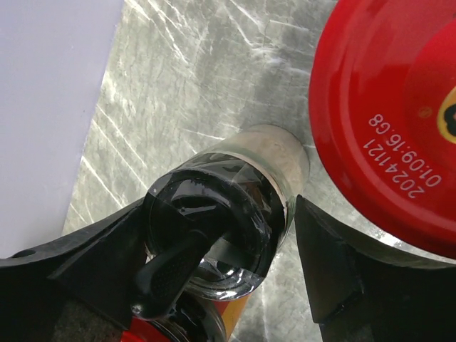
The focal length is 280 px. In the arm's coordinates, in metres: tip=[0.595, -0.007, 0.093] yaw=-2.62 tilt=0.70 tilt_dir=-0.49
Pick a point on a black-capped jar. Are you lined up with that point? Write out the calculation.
Black-capped jar: at (214, 221)
Spot straight below the gripper: (223, 204)
Offset right in the picture ≈ 0.014 m (as if seen from straight overhead; perspective puts the point's pixel left of the landing spot)
Offset up in the picture ≈ 0.010 m (as if seen from straight overhead; perspective puts the point's pixel below the landing spot)
Picture right, in the arm's axes = (cos(yaw), sin(yaw)) = (cos(-2.62), sin(-2.62)) = (-0.867, -0.498)
Picture up, in the arm's axes = (-sin(yaw), cos(yaw)) = (0.498, -0.867)
Move = offset right × picture right + offset up × picture up = 0.014 × (-0.867, -0.498) + 0.010 × (0.498, -0.867) = (-0.007, -0.016) m
New position = tip + move = (0.595, -0.007) + (-0.007, -0.016) = (0.588, -0.023) m
Distance to move = √((-0.007)² + (-0.016)²) = 0.017 m
Lined up (within 0.02 m)? 0.017 < 0.02, so yes
